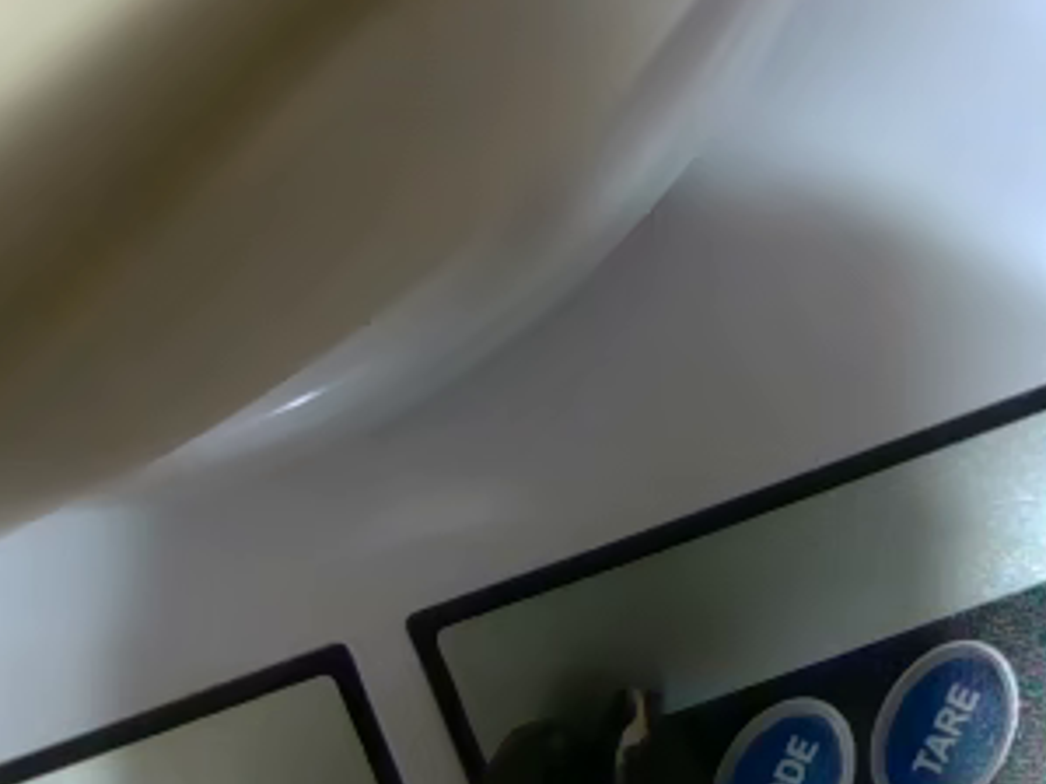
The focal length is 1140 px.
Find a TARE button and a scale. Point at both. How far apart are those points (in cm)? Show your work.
TARE button: at (949, 715), depth: about 9.4 cm
Scale: at (855, 488), depth: about 9.4 cm
Gap in the image plane: about 2.0 cm
Depth gap = 9.4 - 9.4 = 0.0 cm
Straight-line distance = sqrt(gap in the image plane^2 + depth gap^2) = sqrt(2.0^2 + 0.0^2) = 2.0 cm
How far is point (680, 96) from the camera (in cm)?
9.3
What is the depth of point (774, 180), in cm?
9.4
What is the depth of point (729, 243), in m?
0.094
